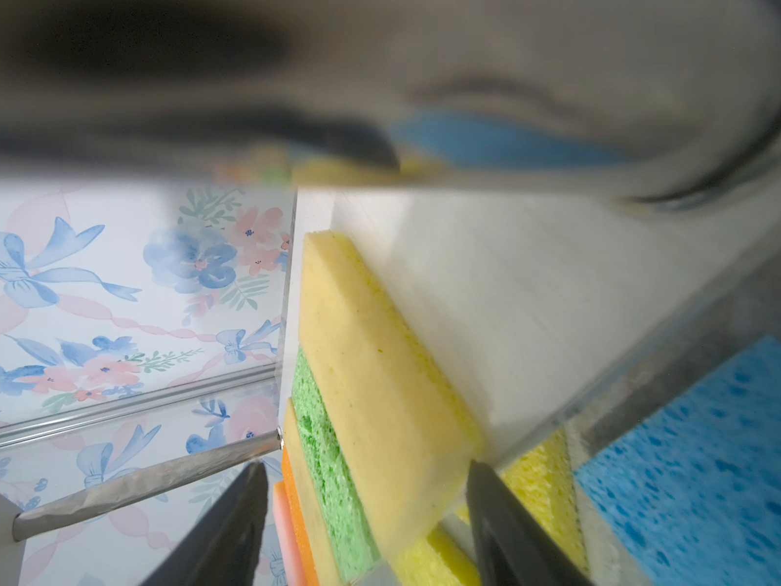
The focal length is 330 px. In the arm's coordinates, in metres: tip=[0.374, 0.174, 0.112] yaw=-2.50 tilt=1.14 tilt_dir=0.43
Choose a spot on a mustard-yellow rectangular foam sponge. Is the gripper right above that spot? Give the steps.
Mustard-yellow rectangular foam sponge: at (408, 434)
Going straight down, the gripper lands at: (419, 462)
Offset right in the picture ≈ -0.006 m
Offset up in the picture ≈ 0.006 m
Picture right, in the arm's axes = (cos(yaw), sin(yaw)) = (cos(-2.50), sin(-2.50)) = (-0.801, -0.598)
Picture up, in the arm's axes = (-sin(yaw), cos(yaw)) = (0.598, -0.801)
Move = offset right × picture right + offset up × picture up = -0.006 × (-0.801, -0.598) + 0.006 × (0.598, -0.801) = (0.008, -0.001) m
Goal = tip + move = (0.374, 0.174) + (0.008, -0.001) = (0.382, 0.173) m
Length of the move = √(0.008² + (-0.001)²) = 0.008 m
Lined up (within 0.02 m)? 0.008 < 0.02, so yes
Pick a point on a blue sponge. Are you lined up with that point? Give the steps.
Blue sponge: at (724, 491)
Going straight down, the gripper lands at: (419, 462)
Offset right in the picture ≈ 0.045 m
Offset up in the picture ≈ 0.000 m
Picture right, in the arm's axes = (cos(yaw), sin(yaw)) = (cos(-2.50), sin(-2.50)) = (-0.801, -0.598)
Picture up, in the arm's axes = (-sin(yaw), cos(yaw)) = (0.598, -0.801)
Move = offset right × picture right + offset up × picture up = 0.045 × (-0.801, -0.598) + 0.000 × (0.598, -0.801) = (-0.036, -0.027) m
Goal = tip + move = (0.374, 0.174) + (-0.036, -0.027) = (0.338, 0.147) m
Length of the move = √((-0.036)² + (-0.027)²) = 0.045 m
Lined up (within 0.02 m)? 0.045 ≥ 0.02, so no
